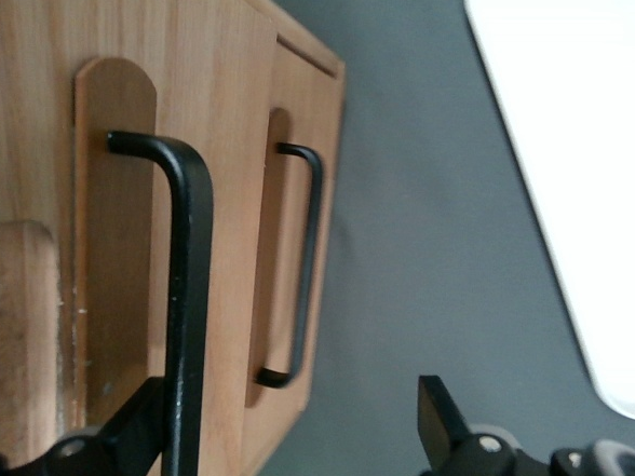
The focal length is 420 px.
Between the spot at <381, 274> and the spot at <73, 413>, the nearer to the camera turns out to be the spot at <73, 413>.
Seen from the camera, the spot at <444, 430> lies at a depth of 105 mm.
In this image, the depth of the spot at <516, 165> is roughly 343 mm.
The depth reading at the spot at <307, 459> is 457 mm.
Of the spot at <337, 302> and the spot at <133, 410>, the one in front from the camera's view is the spot at <133, 410>.
